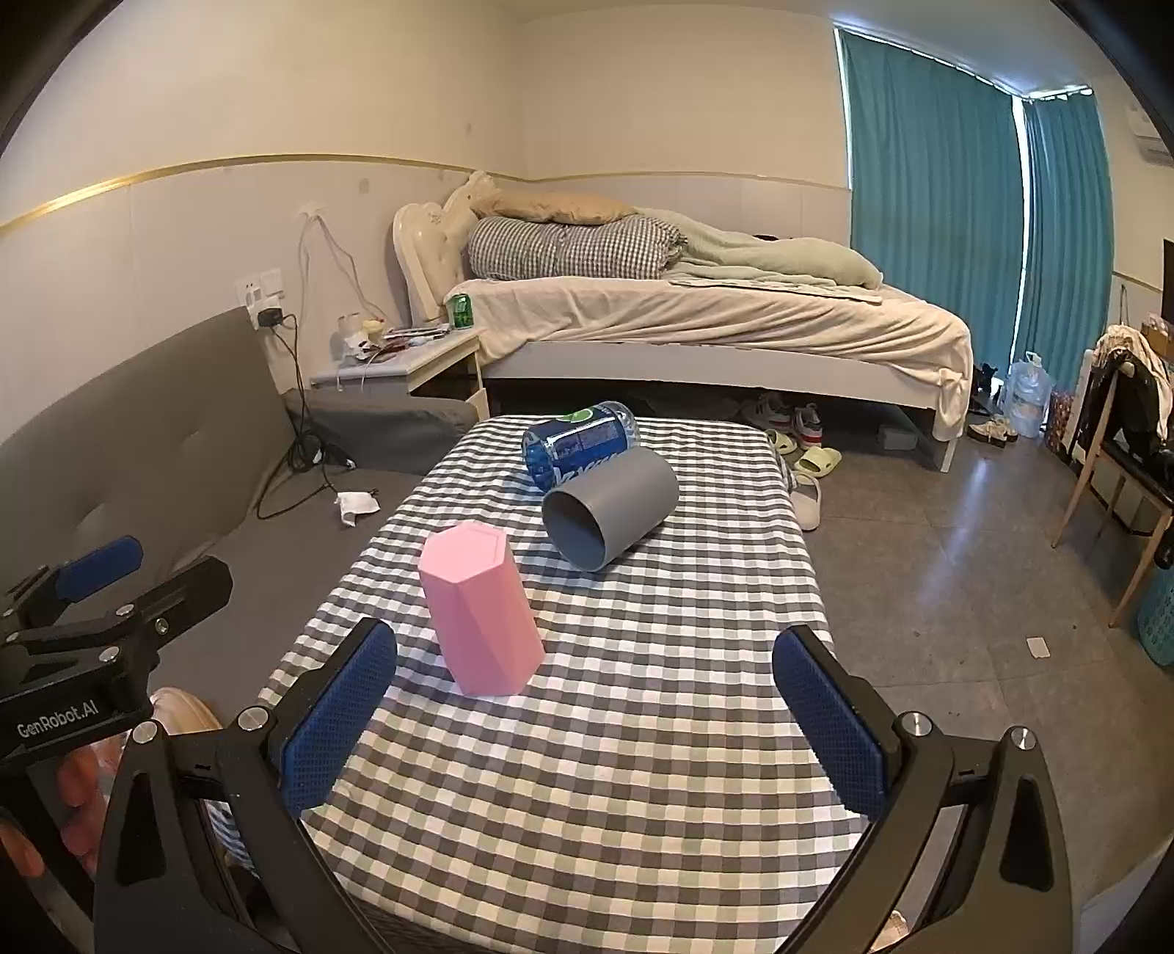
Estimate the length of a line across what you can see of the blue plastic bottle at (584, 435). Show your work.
True size: about 12.3 cm
Edge pixels: (526, 465), (630, 412)
Size in pixels = sqrt((630 - 526)^2 + (465 - 412)^2) = 117 px
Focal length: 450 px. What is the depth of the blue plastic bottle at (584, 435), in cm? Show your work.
Depth = focal length * true size / size in pixels = 450 * 12.3 / 117 = 47.3 cm
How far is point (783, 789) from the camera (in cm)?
19.1
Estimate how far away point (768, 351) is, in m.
1.370
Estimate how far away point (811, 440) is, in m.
1.534
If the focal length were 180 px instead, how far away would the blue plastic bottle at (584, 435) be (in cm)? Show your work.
Depth = focal length * true size / size in pixels = 180 * 12.3 / 117 = 18.9 cm
